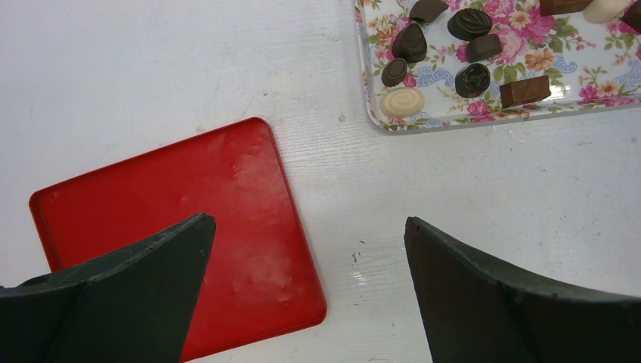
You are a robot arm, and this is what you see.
closest to fingertips between the flowered tray at (586, 53) and the shallow red plastic lid at (215, 174): the shallow red plastic lid
gripper lateral delta to the chocolate at (521, 92): right by 18 centimeters
camera range to the chocolate at (521, 92): 28 centimeters
